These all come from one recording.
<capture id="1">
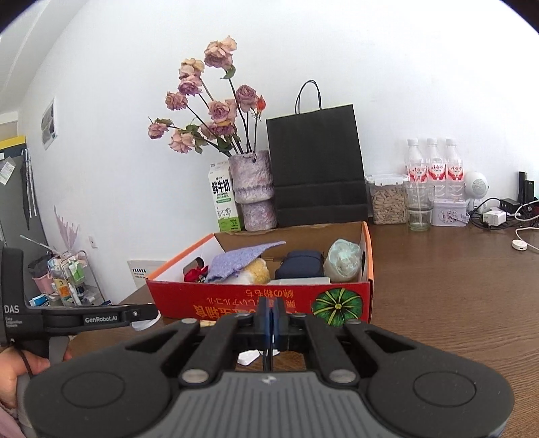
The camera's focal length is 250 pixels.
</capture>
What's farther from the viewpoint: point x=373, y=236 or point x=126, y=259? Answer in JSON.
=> {"value": "point x=126, y=259"}
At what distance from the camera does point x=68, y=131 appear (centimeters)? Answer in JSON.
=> {"value_cm": 114.5}
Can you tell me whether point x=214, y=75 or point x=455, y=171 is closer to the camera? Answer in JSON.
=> {"value": "point x=455, y=171"}
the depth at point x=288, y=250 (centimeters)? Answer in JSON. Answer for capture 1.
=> {"value_cm": 51.4}
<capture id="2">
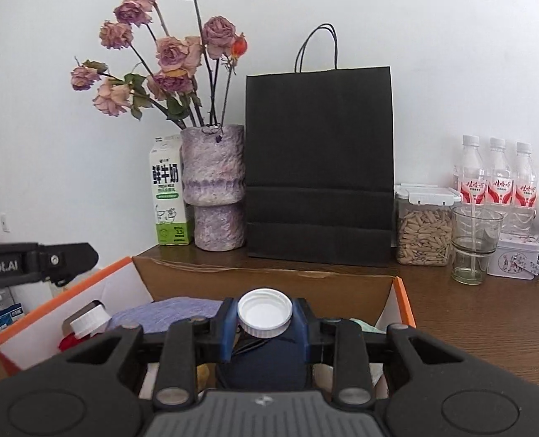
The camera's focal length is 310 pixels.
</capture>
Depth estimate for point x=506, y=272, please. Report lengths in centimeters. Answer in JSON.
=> {"value_cm": 39.8}
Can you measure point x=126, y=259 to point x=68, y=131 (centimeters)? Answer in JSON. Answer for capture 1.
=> {"value_cm": 100.5}
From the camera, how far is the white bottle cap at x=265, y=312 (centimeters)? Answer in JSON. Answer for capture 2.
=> {"value_cm": 14.0}
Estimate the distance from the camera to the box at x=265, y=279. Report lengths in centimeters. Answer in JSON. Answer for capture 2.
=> {"value_cm": 33.0}
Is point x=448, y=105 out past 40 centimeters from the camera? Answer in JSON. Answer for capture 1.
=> {"value": true}
